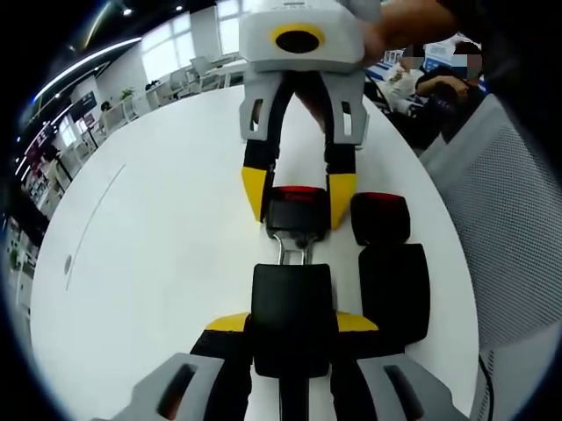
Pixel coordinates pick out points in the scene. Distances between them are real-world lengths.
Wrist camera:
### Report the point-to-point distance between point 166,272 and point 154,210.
Roughly 0.092 m in a straight line.

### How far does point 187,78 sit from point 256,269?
About 3.543 m apart.

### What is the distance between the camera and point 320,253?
The camera is 0.157 m from point 320,253.

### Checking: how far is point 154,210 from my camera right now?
Somewhere near 0.192 m.

